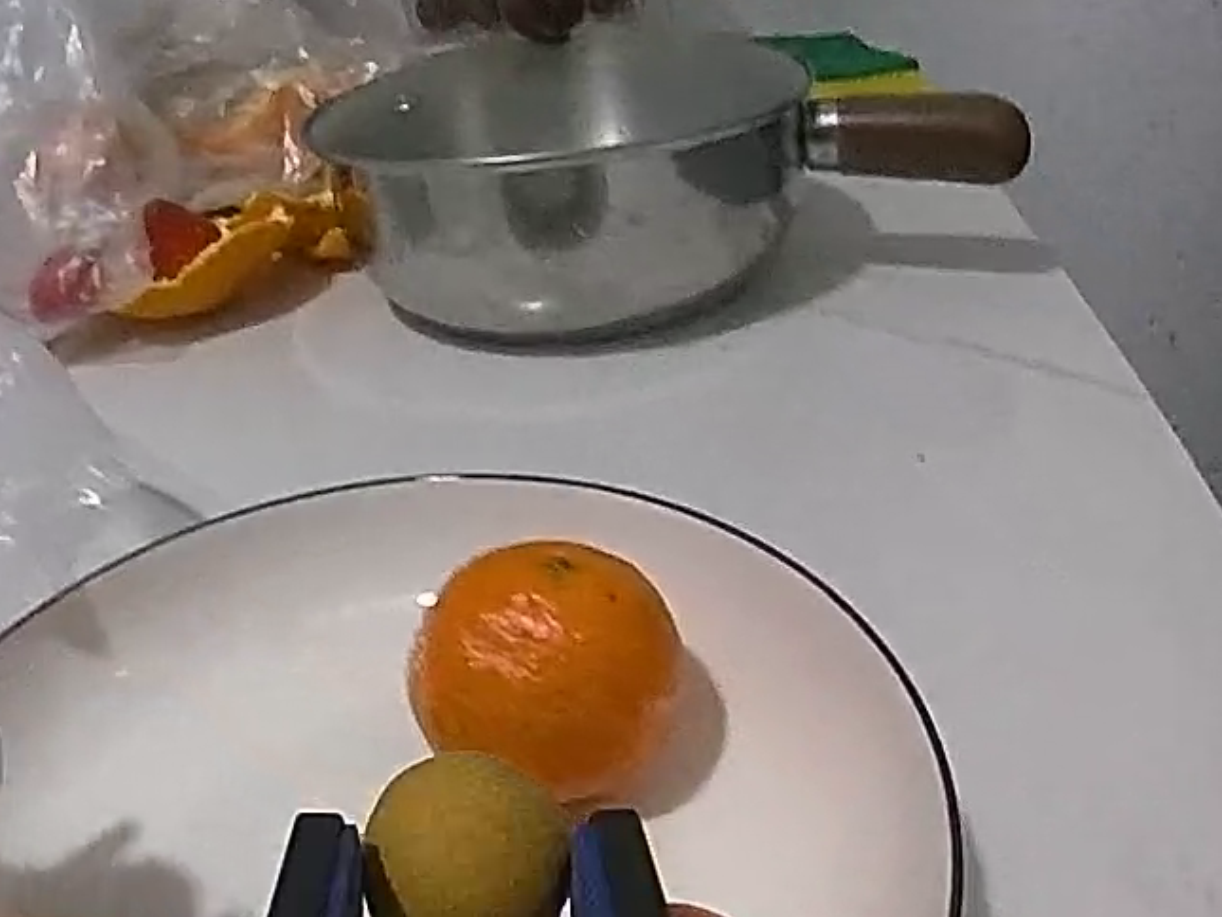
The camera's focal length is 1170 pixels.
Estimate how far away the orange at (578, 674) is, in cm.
18.2
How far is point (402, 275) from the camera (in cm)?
35.7
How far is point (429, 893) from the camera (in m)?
0.111
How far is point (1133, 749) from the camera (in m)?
0.183
